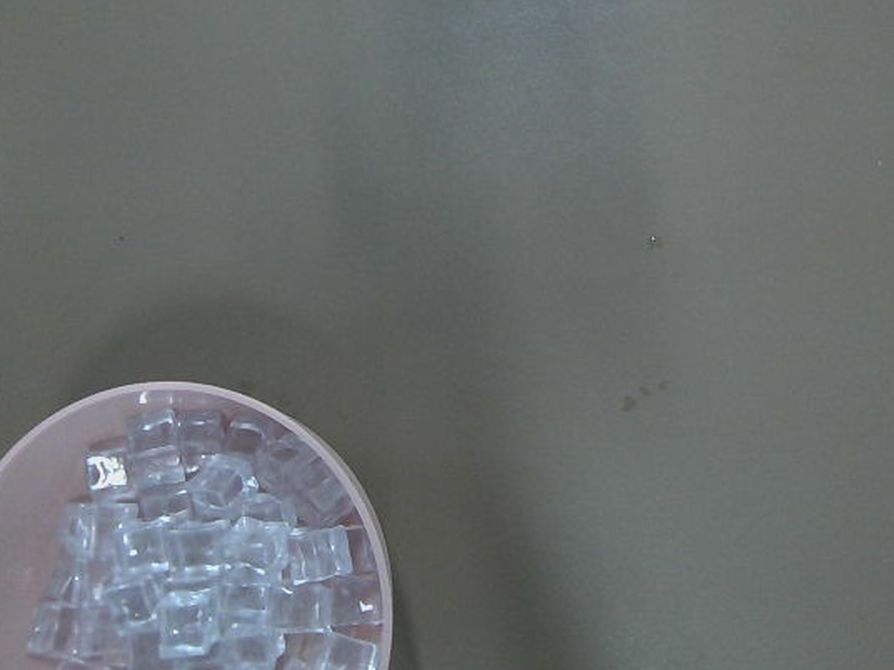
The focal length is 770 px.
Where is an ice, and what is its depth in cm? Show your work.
Pixel: (187, 615)
Edge pixels: (186, 591), (189, 656)
Size in the image = sqrt((189 - 186)^2 + (656 - 591)^2) = 65 px
Actual size ≈ 2.8 cm
Depth = focal length * actual size / size in the image = 770 * 2.8 / 65 = 33.2 cm
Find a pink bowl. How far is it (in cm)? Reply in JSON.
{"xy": [5, 549], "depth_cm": 35.6}
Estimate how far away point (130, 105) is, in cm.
45.3
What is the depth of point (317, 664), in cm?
35.2
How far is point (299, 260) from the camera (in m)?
0.435
